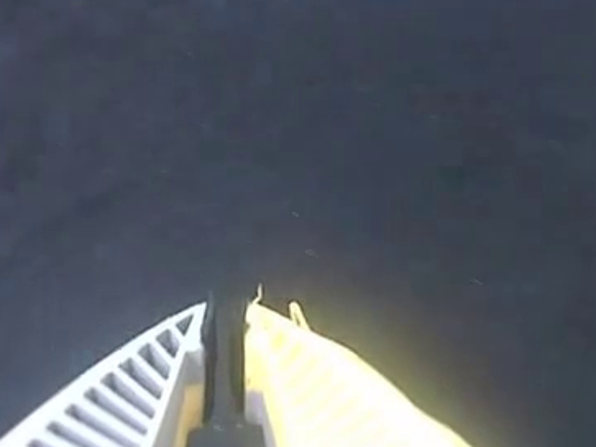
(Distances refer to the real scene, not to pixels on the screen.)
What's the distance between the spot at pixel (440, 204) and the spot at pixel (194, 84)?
8.5 centimetres
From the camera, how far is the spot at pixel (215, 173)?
21.6 centimetres
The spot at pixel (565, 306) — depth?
20.3 centimetres
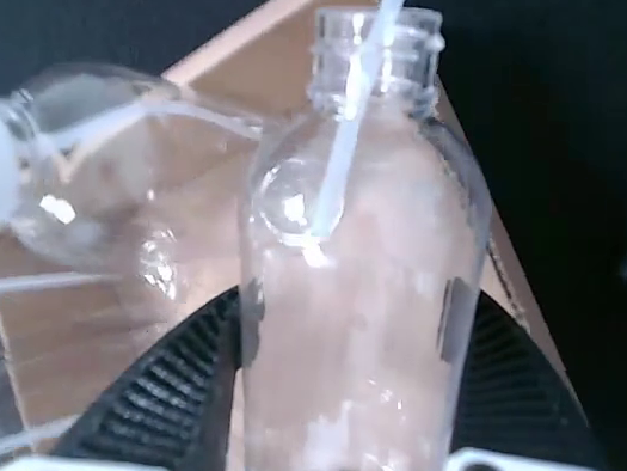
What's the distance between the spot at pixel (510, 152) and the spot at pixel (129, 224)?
14.4 centimetres
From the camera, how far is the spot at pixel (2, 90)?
26.9 centimetres
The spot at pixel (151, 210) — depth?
21.3 centimetres
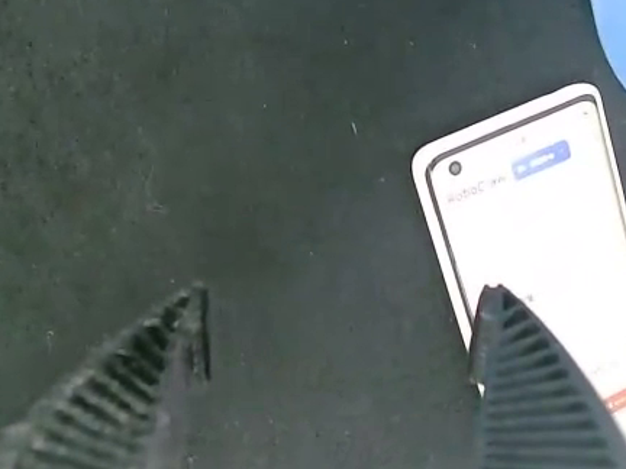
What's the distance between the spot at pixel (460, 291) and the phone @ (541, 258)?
3.3 centimetres
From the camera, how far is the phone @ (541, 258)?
24.5 centimetres
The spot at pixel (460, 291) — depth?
23.9 centimetres
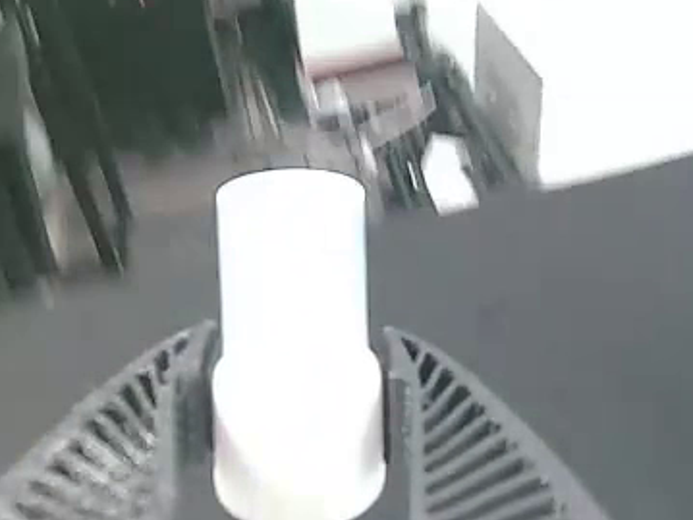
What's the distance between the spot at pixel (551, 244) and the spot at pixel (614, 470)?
14.6 centimetres
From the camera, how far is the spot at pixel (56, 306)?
53.9 centimetres
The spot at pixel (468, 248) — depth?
52.1 centimetres
